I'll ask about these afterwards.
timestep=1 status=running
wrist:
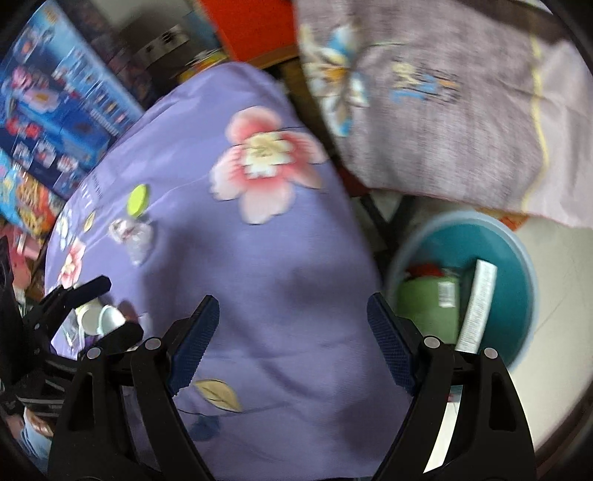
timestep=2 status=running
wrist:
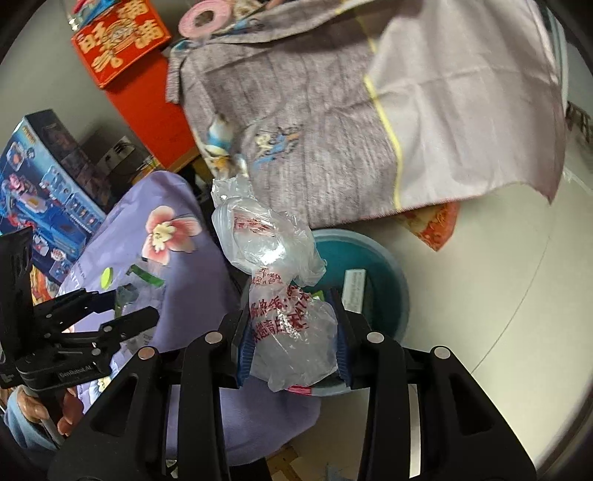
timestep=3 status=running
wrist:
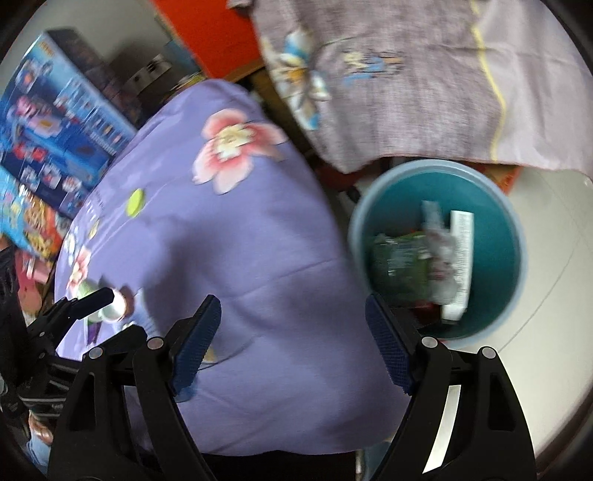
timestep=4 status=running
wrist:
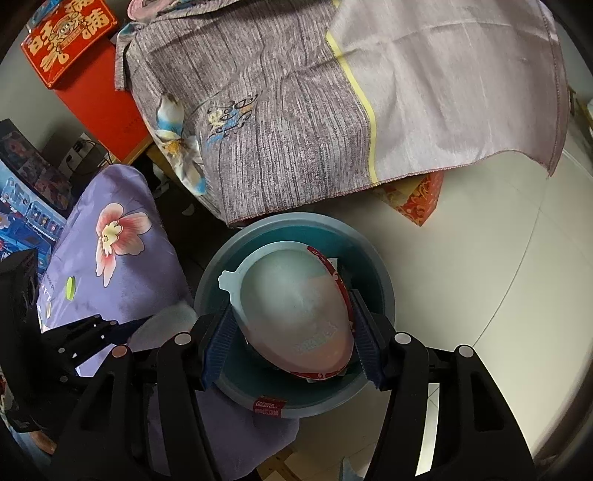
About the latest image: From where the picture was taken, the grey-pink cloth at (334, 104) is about 11.5 inches away.
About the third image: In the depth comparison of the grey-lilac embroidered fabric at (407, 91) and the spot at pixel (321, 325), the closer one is the spot at pixel (321, 325).
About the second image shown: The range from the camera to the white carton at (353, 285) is 13.2 inches.
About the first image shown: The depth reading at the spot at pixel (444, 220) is 9.1 inches.
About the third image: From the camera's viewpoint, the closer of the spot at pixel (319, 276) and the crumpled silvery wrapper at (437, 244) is the spot at pixel (319, 276).
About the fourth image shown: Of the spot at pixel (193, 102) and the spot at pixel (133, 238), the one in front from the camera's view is the spot at pixel (133, 238).
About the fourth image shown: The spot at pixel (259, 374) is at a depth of 9.9 inches.
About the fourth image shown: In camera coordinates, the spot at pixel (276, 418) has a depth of 7.8 inches.
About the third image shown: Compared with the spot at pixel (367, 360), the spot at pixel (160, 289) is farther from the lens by 3.7 inches.
